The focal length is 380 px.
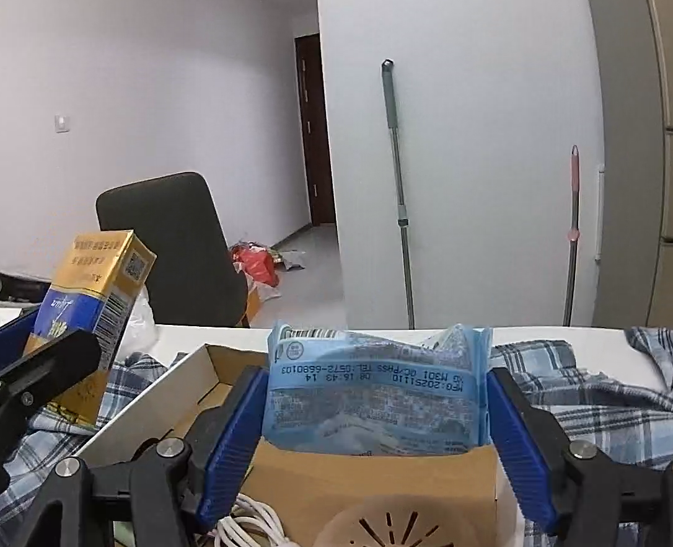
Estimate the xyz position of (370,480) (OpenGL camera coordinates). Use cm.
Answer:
(1.8, -12.4, -20.4)

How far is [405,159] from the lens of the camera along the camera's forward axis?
123.1 cm

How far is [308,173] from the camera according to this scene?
4.125 meters

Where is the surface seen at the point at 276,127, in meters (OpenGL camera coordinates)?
(-0.599, 1.408, -3.483)

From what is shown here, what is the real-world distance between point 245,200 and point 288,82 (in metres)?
1.539

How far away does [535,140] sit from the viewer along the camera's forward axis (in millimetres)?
1062

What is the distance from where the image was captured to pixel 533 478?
0.067 meters

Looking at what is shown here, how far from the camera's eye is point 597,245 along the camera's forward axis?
3.602ft

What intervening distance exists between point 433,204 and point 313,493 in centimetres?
116.4

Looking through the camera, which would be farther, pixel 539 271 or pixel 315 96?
pixel 315 96

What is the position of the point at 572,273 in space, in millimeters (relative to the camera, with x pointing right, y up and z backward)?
(620, 1, -869)

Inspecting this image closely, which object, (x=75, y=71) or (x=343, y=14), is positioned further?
(x=75, y=71)

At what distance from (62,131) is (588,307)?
2.402 meters

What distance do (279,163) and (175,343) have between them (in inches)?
133.91

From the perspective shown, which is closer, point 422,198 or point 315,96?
point 422,198

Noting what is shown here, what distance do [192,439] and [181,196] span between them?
1.003 m

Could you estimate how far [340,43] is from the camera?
3.803ft

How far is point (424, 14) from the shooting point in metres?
1.035

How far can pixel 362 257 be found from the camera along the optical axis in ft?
4.577

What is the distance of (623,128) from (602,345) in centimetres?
86.5

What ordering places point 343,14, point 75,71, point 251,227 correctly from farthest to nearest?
point 251,227 > point 75,71 > point 343,14

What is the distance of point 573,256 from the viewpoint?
2.785ft

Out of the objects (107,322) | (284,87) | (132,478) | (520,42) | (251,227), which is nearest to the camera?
(132,478)
